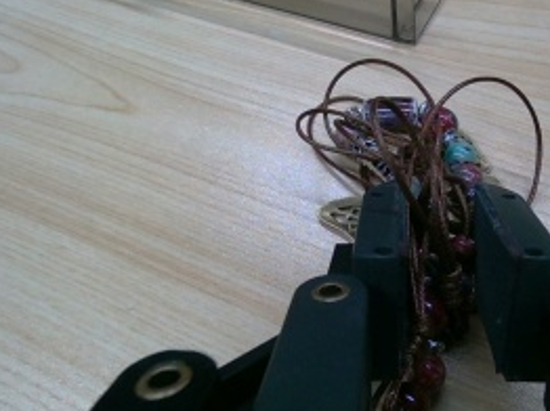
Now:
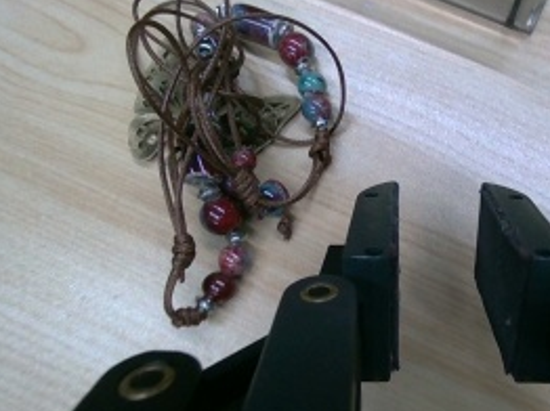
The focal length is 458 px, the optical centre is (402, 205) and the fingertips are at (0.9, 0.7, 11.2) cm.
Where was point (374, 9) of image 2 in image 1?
[279, 33]
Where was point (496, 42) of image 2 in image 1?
[384, 52]
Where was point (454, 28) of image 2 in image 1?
[347, 43]
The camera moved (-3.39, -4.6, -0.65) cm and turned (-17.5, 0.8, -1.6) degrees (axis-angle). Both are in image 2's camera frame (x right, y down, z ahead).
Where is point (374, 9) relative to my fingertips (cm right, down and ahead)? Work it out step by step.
Match in image 1: (279, 33)
Lens distortion: small
With the camera's turn undone = (279, 33) rotated by (17.5, -0.8, 1.6) degrees = (256, -160)
Parallax in y = -160 - 9 = -169 px
Pixels from centre = -160 - 205 = -365 px
Depth = (focal length * move down - pixels from centre * move ahead) / parallax = (458 * (-4.6) - (-365) * (-0.65)) / (-169) = (-2106.8 - 237.25) / (-169) = -2344.05 / (-169) = 13.9 cm
Right of the camera = (x - centre x) * depth / focal length = (374 - 402) * 13.9 / 458 = -0.8 cm
Down from the camera = (y - centre y) * depth / focal length = (9 - 205) * 13.9 / 458 = -5.9 cm
From the fingertips = (right, down, depth) - fingertips = (-0.8, -5.9, 13.9) - (0.9, 0.7, 11.2) = (-1.7, -6.6, 2.7) cm
Would the fingertips close on that exact spot? no
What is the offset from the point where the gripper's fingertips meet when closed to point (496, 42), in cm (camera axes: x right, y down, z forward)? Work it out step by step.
Match in image 1: (384, 52)
Lens distortion: small
With the camera's turn undone = (384, 52) rotated by (17.5, -0.8, 1.6) degrees = (381, -128)
Parallax in y = -128 - 42 = -170 px
Pixels from centre = -128 - 205 = -333 px
Depth = (focal length * move down - pixels from centre * move ahead) / parallax = (458 * (-4.6) - (-333) * (-0.65)) / (-170) = (-2106.8 - 216.45) / (-170) = -2323.25 / (-170) = 13.7 cm
Right of the camera = (x - centre x) * depth / focal length = (496 - 402) * 13.7 / 458 = 2.8 cm
Down from the camera = (y - centre y) * depth / focal length = (42 - 205) * 13.7 / 458 = -4.9 cm
From the fingertips = (right, down, depth) - fingertips = (2.8, -4.9, 13.7) - (0.9, 0.7, 11.2) = (1.9, -5.6, 2.5) cm
Would the fingertips close on that exact spot? no
